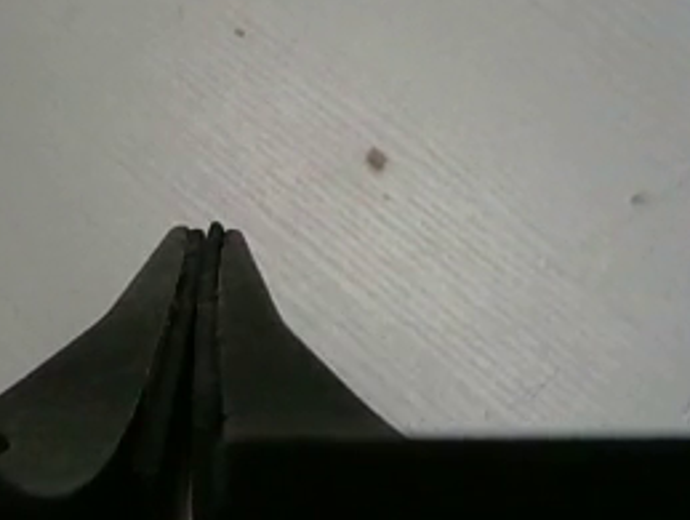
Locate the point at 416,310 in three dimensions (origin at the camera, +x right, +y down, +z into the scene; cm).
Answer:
(1.9, 1.3, 29.3)

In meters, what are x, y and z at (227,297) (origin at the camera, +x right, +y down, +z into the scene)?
(-0.013, 0.004, 0.116)

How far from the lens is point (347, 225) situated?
0.296m

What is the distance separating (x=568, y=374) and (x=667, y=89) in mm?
85

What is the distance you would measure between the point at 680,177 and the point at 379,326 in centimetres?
9.3

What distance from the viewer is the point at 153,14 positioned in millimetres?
305

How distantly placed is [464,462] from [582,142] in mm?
274

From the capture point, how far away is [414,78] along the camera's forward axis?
11.86 inches

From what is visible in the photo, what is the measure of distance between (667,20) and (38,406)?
0.853 feet

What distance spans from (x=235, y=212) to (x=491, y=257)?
7.2 cm

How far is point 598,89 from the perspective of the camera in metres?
0.300

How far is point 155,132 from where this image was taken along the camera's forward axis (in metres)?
0.300

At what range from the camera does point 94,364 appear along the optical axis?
95mm

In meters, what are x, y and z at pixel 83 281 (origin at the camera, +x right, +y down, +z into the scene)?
(-0.075, 0.006, 0.295)

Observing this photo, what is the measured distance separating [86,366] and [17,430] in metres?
0.016

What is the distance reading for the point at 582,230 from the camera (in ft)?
0.970

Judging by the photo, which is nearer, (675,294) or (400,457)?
(400,457)

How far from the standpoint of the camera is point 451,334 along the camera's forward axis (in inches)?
11.52

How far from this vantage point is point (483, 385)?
291 millimetres
